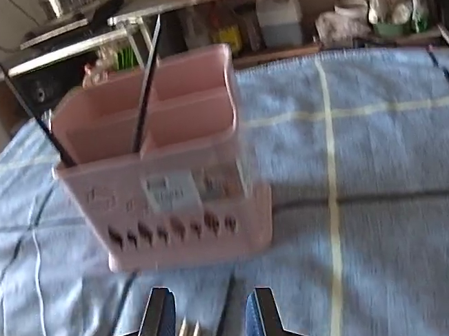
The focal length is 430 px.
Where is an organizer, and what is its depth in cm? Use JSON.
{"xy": [184, 201], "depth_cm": 31.5}
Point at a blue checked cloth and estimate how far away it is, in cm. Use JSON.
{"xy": [441, 257], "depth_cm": 26.9}
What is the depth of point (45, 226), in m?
0.456
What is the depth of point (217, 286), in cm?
32.2
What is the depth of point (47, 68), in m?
1.569
